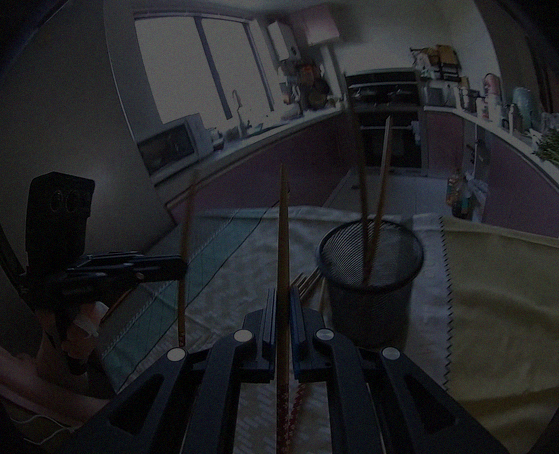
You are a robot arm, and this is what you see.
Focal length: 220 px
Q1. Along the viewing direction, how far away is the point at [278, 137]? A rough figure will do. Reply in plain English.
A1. The depth is 115 cm.

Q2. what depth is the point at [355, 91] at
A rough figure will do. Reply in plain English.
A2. Close to 197 cm.

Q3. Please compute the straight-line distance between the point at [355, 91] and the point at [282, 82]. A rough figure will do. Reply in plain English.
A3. It comes to 87 cm.

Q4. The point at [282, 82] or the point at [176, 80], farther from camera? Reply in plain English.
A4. The point at [282, 82] sits farther back.

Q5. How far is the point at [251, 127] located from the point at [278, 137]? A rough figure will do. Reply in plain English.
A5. 60 cm

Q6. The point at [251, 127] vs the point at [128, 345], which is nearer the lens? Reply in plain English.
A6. Should be the point at [128, 345].

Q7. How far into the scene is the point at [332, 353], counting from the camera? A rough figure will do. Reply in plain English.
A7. Looks like 7 cm.

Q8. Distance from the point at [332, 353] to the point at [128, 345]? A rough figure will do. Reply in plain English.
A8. Approximately 34 cm.

